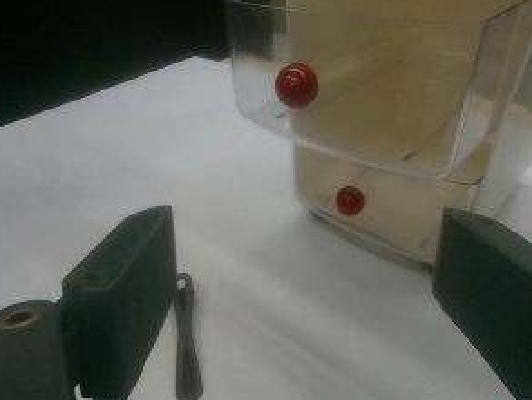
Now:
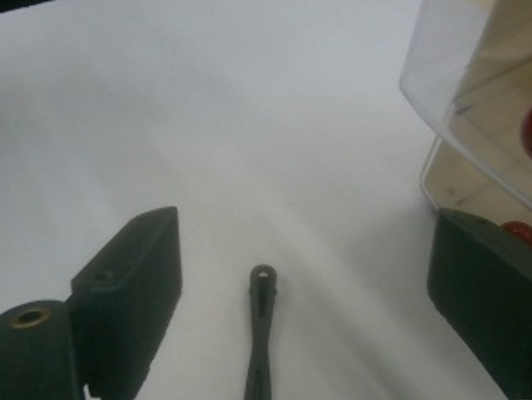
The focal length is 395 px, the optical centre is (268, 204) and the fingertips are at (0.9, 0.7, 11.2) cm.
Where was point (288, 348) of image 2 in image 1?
[210, 330]
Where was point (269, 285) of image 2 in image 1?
[187, 287]
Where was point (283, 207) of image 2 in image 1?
[194, 237]
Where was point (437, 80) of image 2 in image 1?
[264, 102]
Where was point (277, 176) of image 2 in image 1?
[188, 217]
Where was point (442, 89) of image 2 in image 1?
[272, 108]
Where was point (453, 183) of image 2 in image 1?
[320, 190]
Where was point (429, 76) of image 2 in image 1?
[258, 101]
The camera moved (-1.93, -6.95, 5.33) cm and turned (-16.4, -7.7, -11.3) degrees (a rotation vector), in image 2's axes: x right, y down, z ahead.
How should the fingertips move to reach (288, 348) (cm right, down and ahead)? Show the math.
In image 1: (210, 330)
Lens distortion: small
Without the rotation = (210, 330) rotated by (16.4, 7.7, 11.3) degrees = (253, 205)
Shift in y = 205 - 348 = -143 px
Pixels from centre = 205 - 204 = 1 px
Depth = (focal length * move down - pixels from centre * move ahead) / shift = (395 * (-6.95) - 1 * 5.33) / (-143) = (-2745.25 - 5.33) / (-143) = -2750.58 / (-143) = 19.2 cm
Right of the camera = (x - centre x) * depth / focal length = (288 - 268) * 19.2 / 395 = 1.0 cm
Down from the camera = (y - centre y) * depth / focal length = (348 - 204) * 19.2 / 395 = 7.0 cm
Offset = (right, down, depth) - fingertips = (1.0, 7.0, 19.2) - (0.9, 0.7, 11.2) = (0.1, 6.3, 8.0) cm
Between the fingers? no
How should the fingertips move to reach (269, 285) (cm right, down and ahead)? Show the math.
In image 1: (187, 287)
Lens distortion: small
Without the rotation = (187, 287) rotated by (16.4, 7.7, 11.3) degrees = (239, 161)
Shift in y = 161 - 285 = -124 px
Pixels from centre = 161 - 204 = -43 px
Depth = (focal length * move down - pixels from centre * move ahead) / shift = (395 * (-6.95) - (-43) * 5.33) / (-124) = (-2745.25 - (-229.19)) / (-124) = -2516.06 / (-124) = 20.3 cm
Right of the camera = (x - centre x) * depth / focal length = (269 - 268) * 20.3 / 395 = 0.1 cm
Down from the camera = (y - centre y) * depth / focal length = (285 - 204) * 20.3 / 395 = 4.2 cm
Offset = (right, down, depth) - fingertips = (0.1, 4.2, 20.3) - (0.9, 0.7, 11.2) = (-0.8, 3.5, 9.1) cm
Between the fingers? no
